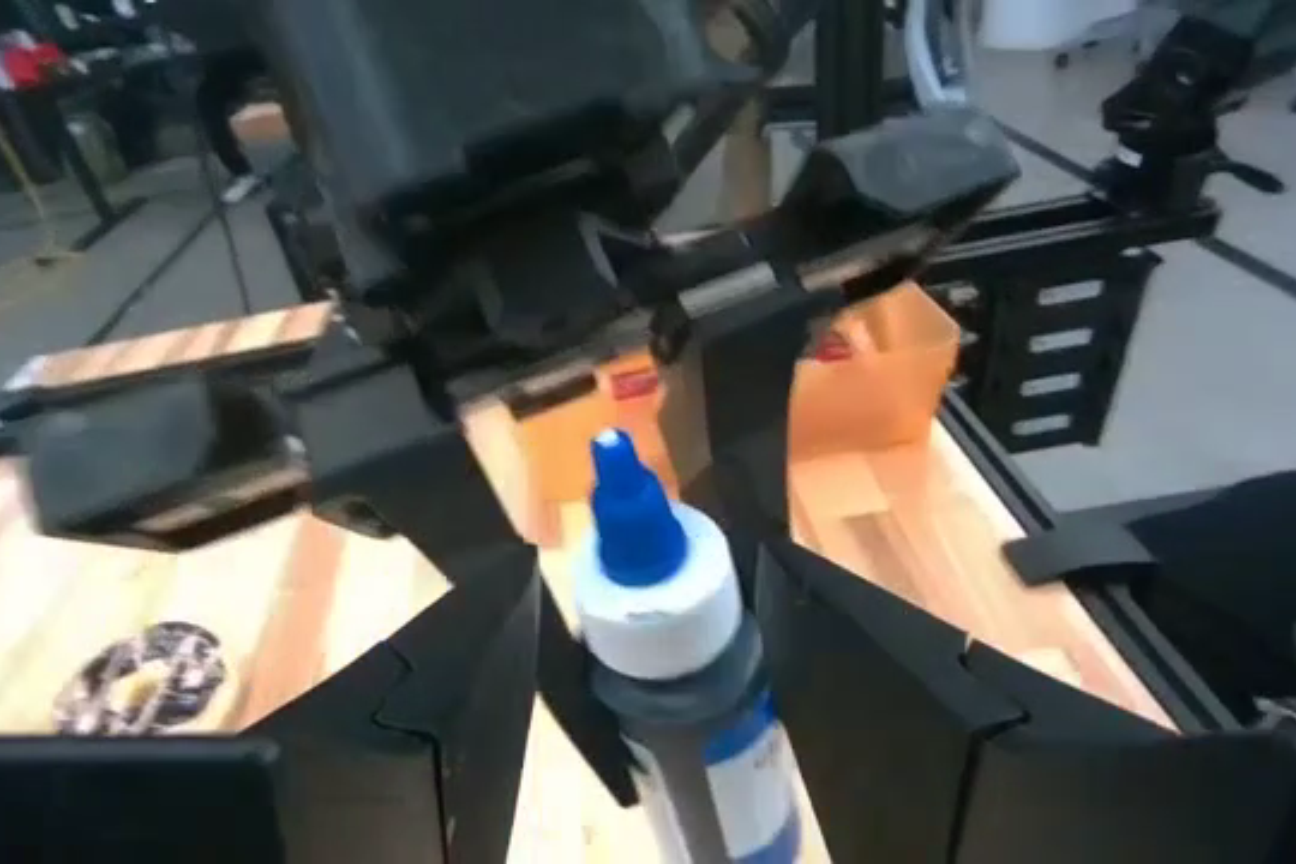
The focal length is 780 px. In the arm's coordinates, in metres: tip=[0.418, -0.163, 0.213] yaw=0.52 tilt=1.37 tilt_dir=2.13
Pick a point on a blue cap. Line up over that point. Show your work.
Blue cap: pixel (642, 541)
Where the gripper would land: (668, 647)
Error right in the image ≈ -0.001 m
Error up in the image ≈ 0.006 m
Image right, in the arm's axes = (cos(yaw), sin(yaw)) = (cos(0.52), sin(0.52)) = (0.868, 0.497)
Image up, in the arm's axes = (-sin(yaw), cos(yaw)) = (-0.497, 0.868)
Move = error right * image right + error up * image up = -0.001 * (0.868, 0.497) + 0.006 * (-0.497, 0.868) = (-0.004, 0.005) m
New position = tip + move = (0.418, -0.163) + (-0.004, 0.005) = (0.414, -0.158) m
Distance to move = sqrt((-0.004)^2 + 0.005^2) = 0.006 m
Lined up before moving (within 0.02 m)? 0.006 < 0.02, so yes
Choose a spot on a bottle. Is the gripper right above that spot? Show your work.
Bottle: pixel (668, 627)
Where the gripper would land: (668, 647)
Error right in the image ≈ 0.000 m
Error up in the image ≈ 0.000 m
Image right, in the arm's axes = (cos(yaw), sin(yaw)) = (cos(0.52), sin(0.52)) = (0.868, 0.497)
Image up, in the arm's axes = (-sin(yaw), cos(yaw)) = (-0.497, 0.868)
Move = error right * image right + error up * image up = 0.000 * (0.868, 0.497) + 0.000 * (-0.497, 0.868) = (0.000, 0.000) m
New position = tip + move = (0.418, -0.163) + (0.000, 0.000) = (0.418, -0.163) m
Distance to move = sqrt(0.000^2 + 0.000^2) = 0.000 m
Lined up (within 0.02 m)? 0.000 < 0.02, so yes
